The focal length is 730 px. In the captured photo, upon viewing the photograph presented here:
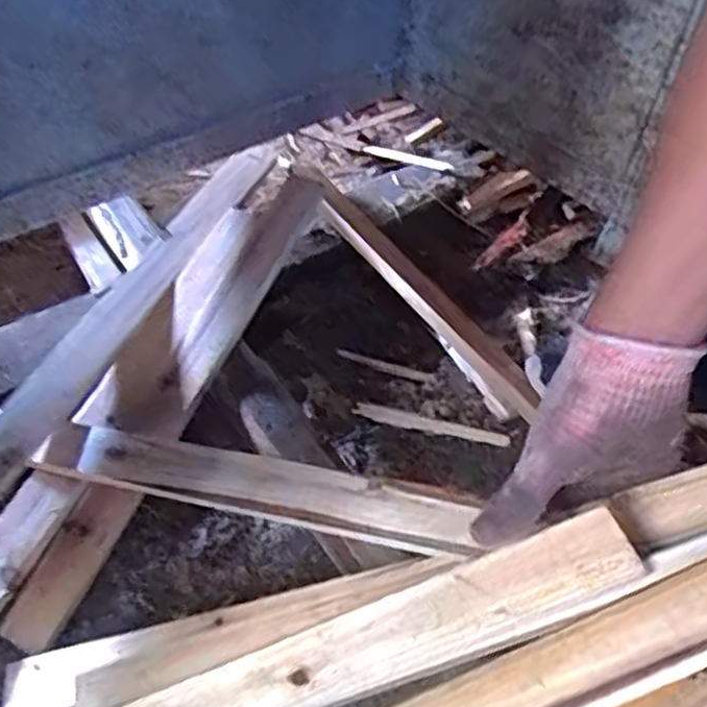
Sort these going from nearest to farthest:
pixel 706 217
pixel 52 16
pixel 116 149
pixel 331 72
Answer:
pixel 706 217 → pixel 52 16 → pixel 116 149 → pixel 331 72

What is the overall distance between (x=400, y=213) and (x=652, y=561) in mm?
574

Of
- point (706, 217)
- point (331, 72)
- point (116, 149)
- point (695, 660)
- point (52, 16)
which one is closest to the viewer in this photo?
point (695, 660)

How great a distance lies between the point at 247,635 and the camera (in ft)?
1.520

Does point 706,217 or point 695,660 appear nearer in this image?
point 695,660

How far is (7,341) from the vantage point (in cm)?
66.6

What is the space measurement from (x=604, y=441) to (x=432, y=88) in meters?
0.564

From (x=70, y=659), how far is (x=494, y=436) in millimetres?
420

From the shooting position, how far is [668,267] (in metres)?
0.372

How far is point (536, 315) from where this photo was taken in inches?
32.68

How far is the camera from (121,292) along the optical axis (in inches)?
26.47

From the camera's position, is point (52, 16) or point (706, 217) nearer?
point (706, 217)

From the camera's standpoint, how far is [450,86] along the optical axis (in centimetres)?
81.9

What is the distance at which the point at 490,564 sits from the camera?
0.405 m

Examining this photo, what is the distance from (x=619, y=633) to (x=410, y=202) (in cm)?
63.8

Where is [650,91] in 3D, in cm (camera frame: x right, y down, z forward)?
(25.9, -22.7, 65.5)

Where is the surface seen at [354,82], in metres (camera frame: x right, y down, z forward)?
(0.000, -0.297, 0.826)

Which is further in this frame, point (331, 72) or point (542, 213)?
point (542, 213)

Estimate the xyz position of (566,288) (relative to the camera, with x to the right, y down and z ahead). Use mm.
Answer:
(246, -73, 847)

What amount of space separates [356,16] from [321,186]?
7.18 inches

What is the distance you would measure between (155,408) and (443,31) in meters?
0.492

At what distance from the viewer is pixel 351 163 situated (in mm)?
996

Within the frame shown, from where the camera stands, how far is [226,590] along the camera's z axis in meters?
0.586
